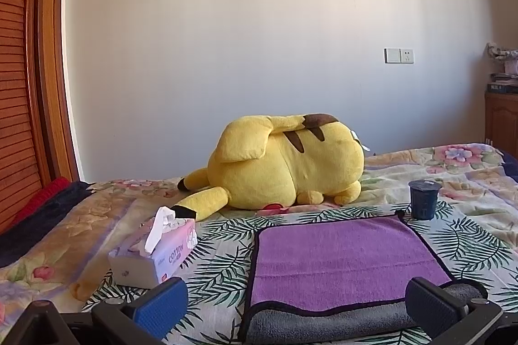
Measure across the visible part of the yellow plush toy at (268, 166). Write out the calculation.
Physical size: about 20.9 cm
Edge pixels: (263, 116), (273, 203)
Apparent size = sqrt((273 - 263)^2 + (203 - 116)^2) = 88 px
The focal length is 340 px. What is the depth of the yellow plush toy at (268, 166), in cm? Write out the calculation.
Depth = focal length * physical size / apparent size = 340 * 20.9 / 88 = 80.7 cm
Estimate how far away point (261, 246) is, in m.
0.56
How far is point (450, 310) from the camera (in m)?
0.10
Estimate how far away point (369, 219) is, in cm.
64.1
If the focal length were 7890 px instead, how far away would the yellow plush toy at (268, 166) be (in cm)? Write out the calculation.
Depth = focal length * physical size / apparent size = 7890 * 20.9 / 88 = 1873.9 cm
